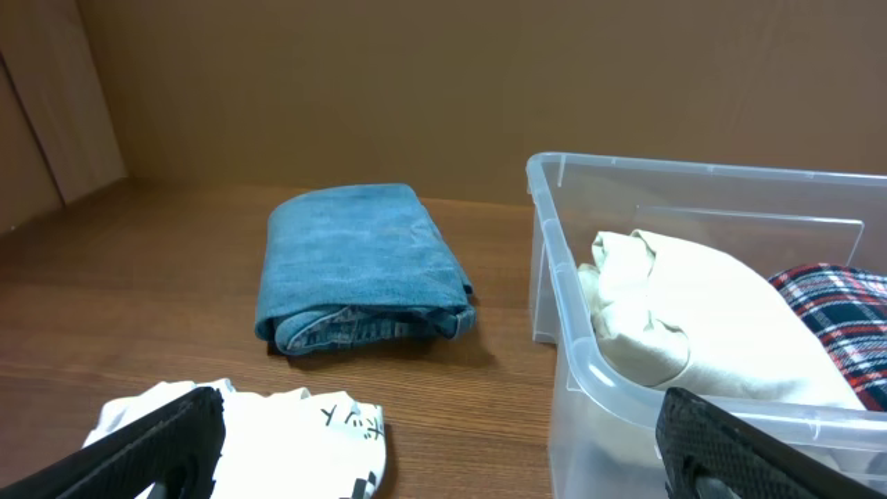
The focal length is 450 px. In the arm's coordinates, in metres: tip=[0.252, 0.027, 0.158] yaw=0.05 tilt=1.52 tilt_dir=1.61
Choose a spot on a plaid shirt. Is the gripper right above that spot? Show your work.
Plaid shirt: pixel (833, 293)
Going straight down, the gripper lands: below the image
Offset right in the image ≈ 0.297 m
Offset up in the image ≈ 0.209 m
Image right, in the arm's axes = (cos(yaw), sin(yaw)) = (cos(0.05), sin(0.05)) = (0.999, 0.050)
Image up, in the arm's axes = (-sin(yaw), cos(yaw)) = (-0.050, 0.999)
Move = offset right × image right + offset up × image up = 0.297 × (0.999, 0.050) + 0.209 × (-0.050, 0.999) = (0.286, 0.224) m
Target = tip + move = (0.252, 0.027) + (0.286, 0.224) = (0.538, 0.251) m
Distance to move = √(0.286² + 0.224²) = 0.363 m
Lined up (within 0.02 m)? 0.363 ≥ 0.02, so no
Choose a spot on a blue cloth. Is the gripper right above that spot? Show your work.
Blue cloth: pixel (365, 279)
Going straight down, the gripper lands: below the image
Offset right in the image ≈ -0.057 m
Offset up in the image ≈ 0.235 m
Image right, in the arm's axes = (cos(yaw), sin(yaw)) = (cos(0.05), sin(0.05)) = (0.999, 0.050)
Image up, in the arm's axes = (-sin(yaw), cos(yaw)) = (-0.050, 0.999)
Move = offset right × image right + offset up × image up = -0.057 × (0.999, 0.050) + 0.235 × (-0.050, 0.999) = (-0.069, 0.232) m
Target = tip + move = (0.252, 0.027) + (-0.069, 0.232) = (0.183, 0.259) m
Distance to move = √((-0.069)² + 0.232²) = 0.242 m
Lined up (within 0.02 m)? 0.242 ≥ 0.02, so no
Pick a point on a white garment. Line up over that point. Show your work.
White garment: pixel (302, 449)
Going straight down, the gripper lands: below the image
Offset right in the image ≈ -0.069 m
Offset up in the image ≈ 0.094 m
Image right, in the arm's axes = (cos(yaw), sin(yaw)) = (cos(0.05), sin(0.05)) = (0.999, 0.050)
Image up, in the arm's axes = (-sin(yaw), cos(yaw)) = (-0.050, 0.999)
Move = offset right × image right + offset up × image up = -0.069 × (0.999, 0.050) + 0.094 × (-0.050, 0.999) = (-0.074, 0.090) m
Target = tip + move = (0.252, 0.027) + (-0.074, 0.090) = (0.178, 0.117) m
Distance to move = √((-0.074)² + 0.090²) = 0.117 m
Lined up before moving (within 0.02 m)? 0.117 ≥ 0.02, so no
